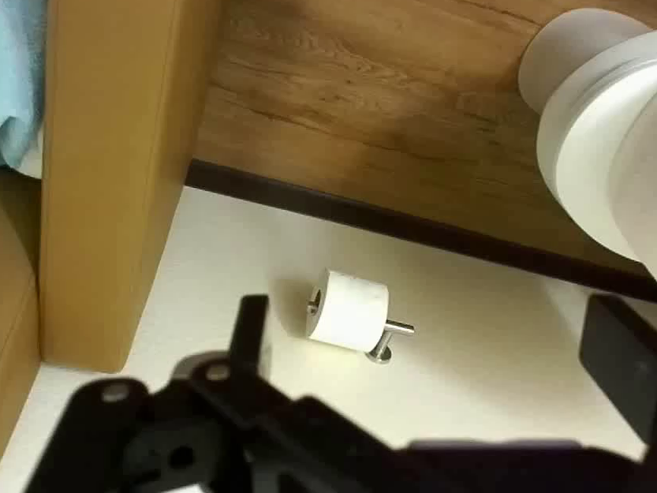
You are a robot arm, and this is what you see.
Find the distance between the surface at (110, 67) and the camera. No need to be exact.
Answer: 50 centimetres.
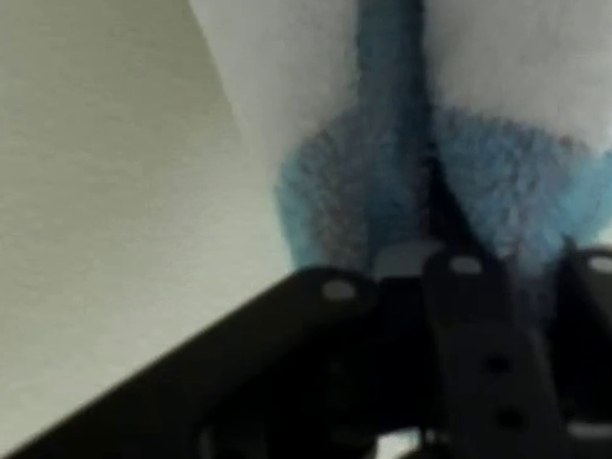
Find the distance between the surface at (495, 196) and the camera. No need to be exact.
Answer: 14 centimetres.
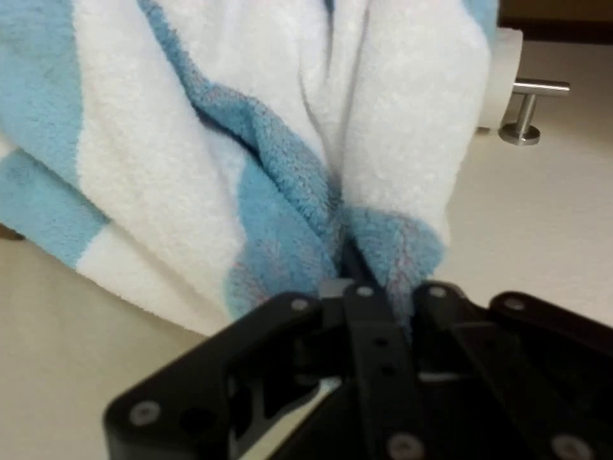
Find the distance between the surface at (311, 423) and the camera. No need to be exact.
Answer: 9 centimetres.
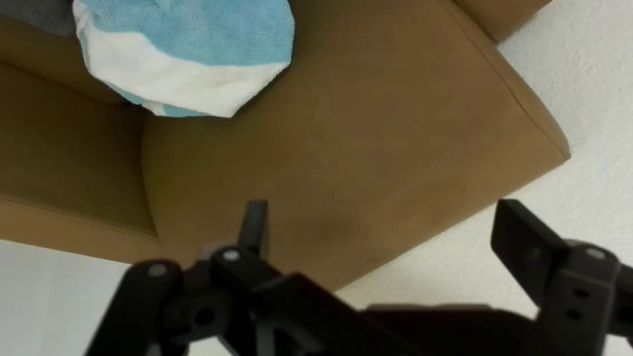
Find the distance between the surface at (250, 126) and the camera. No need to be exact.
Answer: 51 centimetres.
